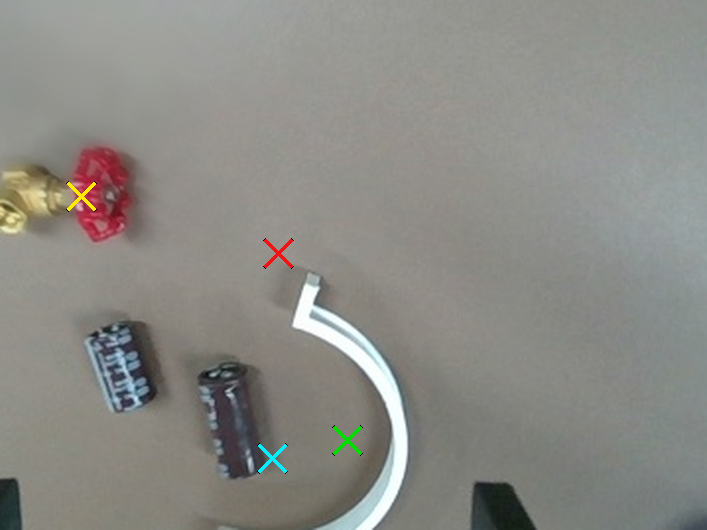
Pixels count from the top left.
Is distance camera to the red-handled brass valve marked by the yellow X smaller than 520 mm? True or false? True.
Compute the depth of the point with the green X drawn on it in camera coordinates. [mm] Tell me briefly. Its depth is about 470 mm.
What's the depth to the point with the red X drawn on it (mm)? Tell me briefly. The point with the red X drawn on it sits about 441 mm away.
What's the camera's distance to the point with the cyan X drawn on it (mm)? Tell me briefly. Estimated at 474 mm.
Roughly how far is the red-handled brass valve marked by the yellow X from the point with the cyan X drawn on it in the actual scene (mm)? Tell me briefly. Looks like 200 mm.
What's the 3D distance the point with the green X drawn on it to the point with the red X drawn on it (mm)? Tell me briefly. Just about 124 mm.
